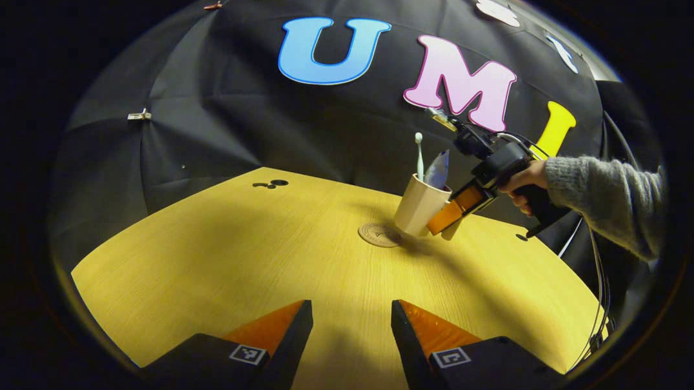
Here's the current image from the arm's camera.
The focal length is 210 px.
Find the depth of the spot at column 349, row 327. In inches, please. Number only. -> 7.3
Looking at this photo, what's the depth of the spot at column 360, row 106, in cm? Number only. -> 54.8
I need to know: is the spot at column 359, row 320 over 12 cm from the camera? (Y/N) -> Y.
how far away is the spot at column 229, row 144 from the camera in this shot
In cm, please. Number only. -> 61.6
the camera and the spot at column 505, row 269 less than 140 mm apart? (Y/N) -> N.
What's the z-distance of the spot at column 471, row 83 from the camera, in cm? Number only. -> 45.7
